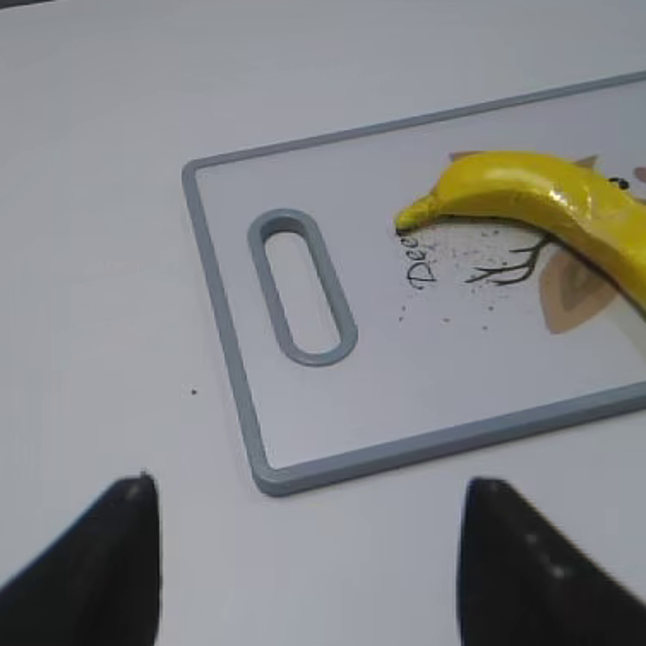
Could you tell me whether the handle located at (280, 221) would fit into a gap 60 mm wide? Write 1 for yes and 0 for no.
1
